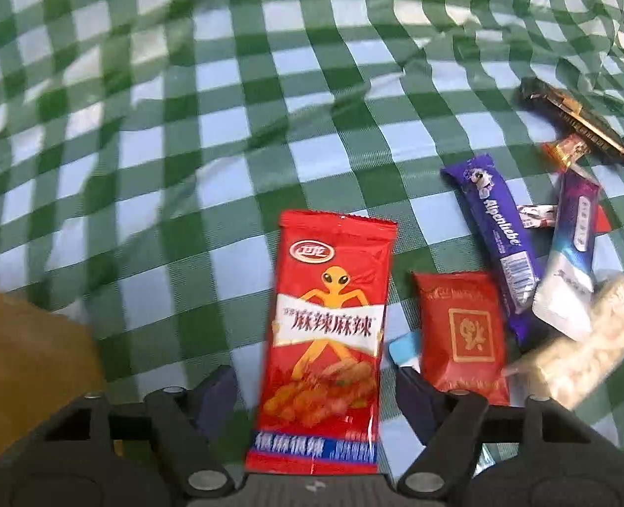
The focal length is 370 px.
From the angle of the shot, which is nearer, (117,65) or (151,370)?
(151,370)

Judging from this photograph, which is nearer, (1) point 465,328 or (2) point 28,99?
(1) point 465,328

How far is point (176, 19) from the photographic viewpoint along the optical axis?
0.831 feet

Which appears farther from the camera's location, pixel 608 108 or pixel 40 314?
pixel 608 108

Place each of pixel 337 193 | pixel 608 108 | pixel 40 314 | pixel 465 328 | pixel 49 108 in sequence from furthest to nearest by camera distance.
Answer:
pixel 608 108 → pixel 49 108 → pixel 337 193 → pixel 465 328 → pixel 40 314

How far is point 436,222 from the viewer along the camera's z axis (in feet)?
0.696

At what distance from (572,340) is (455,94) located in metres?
0.193

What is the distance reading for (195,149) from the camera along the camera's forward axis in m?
0.228

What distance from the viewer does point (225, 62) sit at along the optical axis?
0.260m

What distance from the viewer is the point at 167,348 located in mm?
184

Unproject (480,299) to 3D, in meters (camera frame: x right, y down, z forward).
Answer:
(0.093, 0.024, 0.188)

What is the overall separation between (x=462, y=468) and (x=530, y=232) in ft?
0.654

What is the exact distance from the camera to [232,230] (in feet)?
0.679

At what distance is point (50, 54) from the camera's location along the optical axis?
235 mm

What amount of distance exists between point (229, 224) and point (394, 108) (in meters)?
0.140

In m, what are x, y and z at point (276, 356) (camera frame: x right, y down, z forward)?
(-0.018, 0.051, 0.178)

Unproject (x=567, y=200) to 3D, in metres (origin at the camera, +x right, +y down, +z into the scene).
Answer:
(0.175, -0.040, 0.208)

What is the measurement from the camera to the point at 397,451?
0.163 metres

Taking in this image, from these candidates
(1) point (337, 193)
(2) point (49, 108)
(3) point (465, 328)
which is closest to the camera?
(3) point (465, 328)

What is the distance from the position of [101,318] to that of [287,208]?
129 millimetres

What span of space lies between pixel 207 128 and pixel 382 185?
0.402 feet

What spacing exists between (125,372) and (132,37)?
26.3 cm

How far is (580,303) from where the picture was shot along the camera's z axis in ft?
0.548
